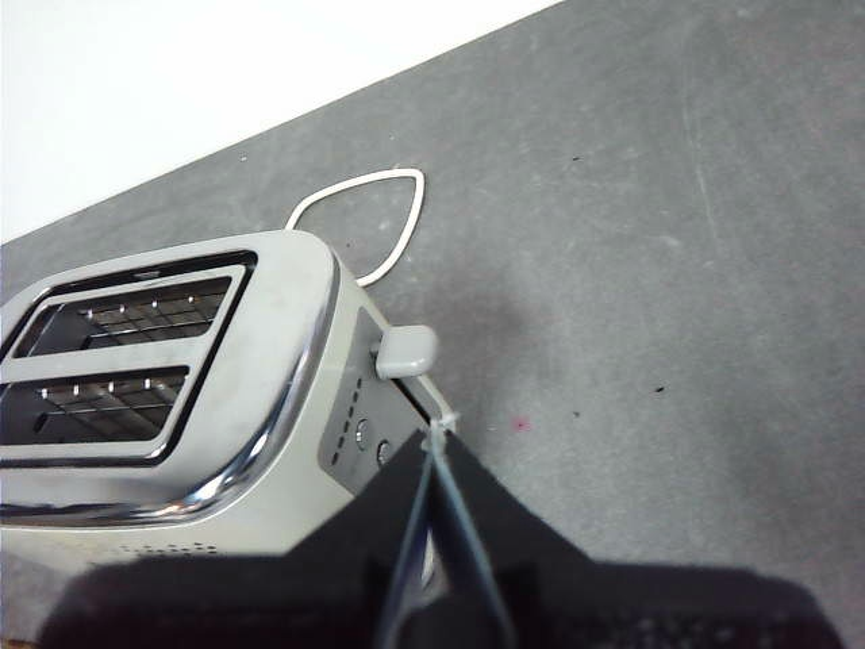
### how far is the toaster away from the gripper tips
Around 16 cm

